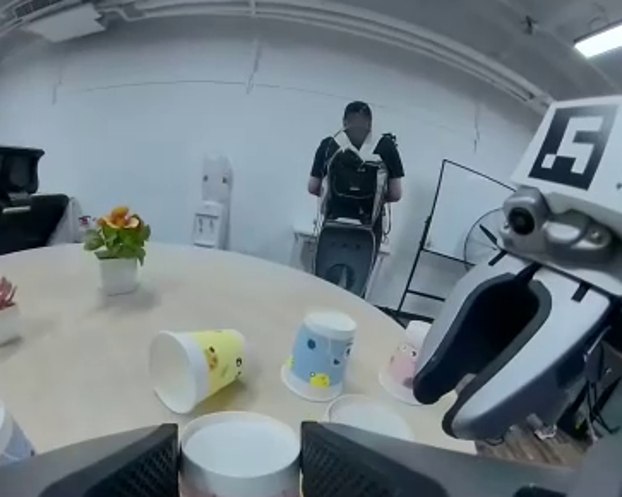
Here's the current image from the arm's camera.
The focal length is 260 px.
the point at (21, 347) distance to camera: 16.1 centimetres.
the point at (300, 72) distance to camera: 260.0 centimetres.
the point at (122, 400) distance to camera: 16.4 centimetres.
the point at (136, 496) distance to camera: 3.9 centimetres.
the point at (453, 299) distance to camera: 18.0 centimetres.
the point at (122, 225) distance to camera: 33.4 centimetres.
